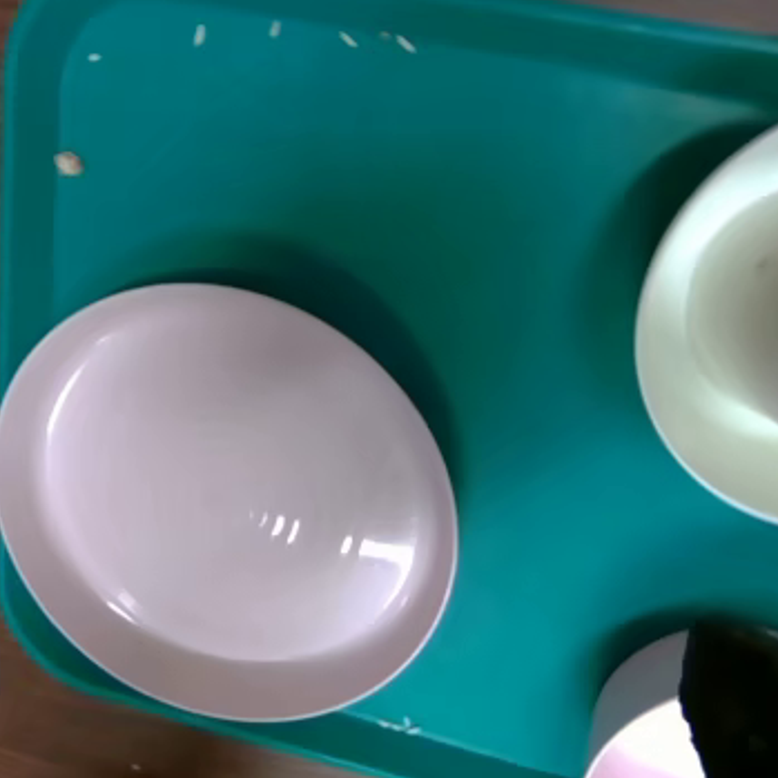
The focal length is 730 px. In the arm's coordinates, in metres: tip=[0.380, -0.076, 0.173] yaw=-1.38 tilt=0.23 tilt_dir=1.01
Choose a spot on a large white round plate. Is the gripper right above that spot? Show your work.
Large white round plate: at (228, 518)
Spot straight below the gripper: (423, 338)
Gap right in the picture ≈ -0.075 m
Gap up in the picture ≈ -0.079 m
Picture right, in the arm's axes = (cos(yaw), sin(yaw)) = (cos(-1.38), sin(-1.38)) = (0.190, -0.982)
Picture up, in the arm's axes = (-sin(yaw), cos(yaw)) = (0.982, 0.190)
Move = gap right · picture right + gap up · picture up = -0.075 · (0.190, -0.982) + (-0.079) · (0.982, 0.190) = (-0.092, 0.059) m
Target = tip + move = (0.380, -0.076) + (-0.092, 0.059) = (0.288, -0.017) m
Distance to move = √((-0.092)² + 0.059²) = 0.109 m
Lined up (within 0.02 m)? 0.109 ≥ 0.02, so no
